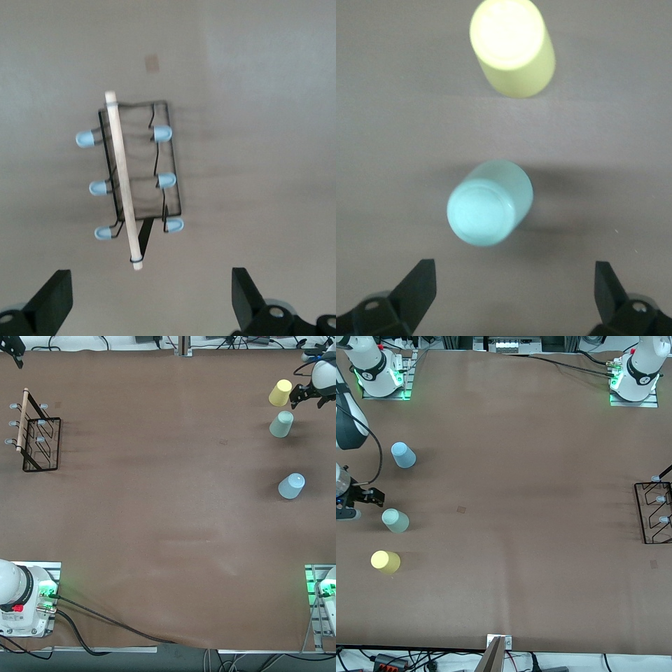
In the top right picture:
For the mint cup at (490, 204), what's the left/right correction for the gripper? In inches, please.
left: 1.0 in
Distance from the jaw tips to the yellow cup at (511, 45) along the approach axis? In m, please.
0.055 m
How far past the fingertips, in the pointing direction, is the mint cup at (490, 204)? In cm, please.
5.5 cm
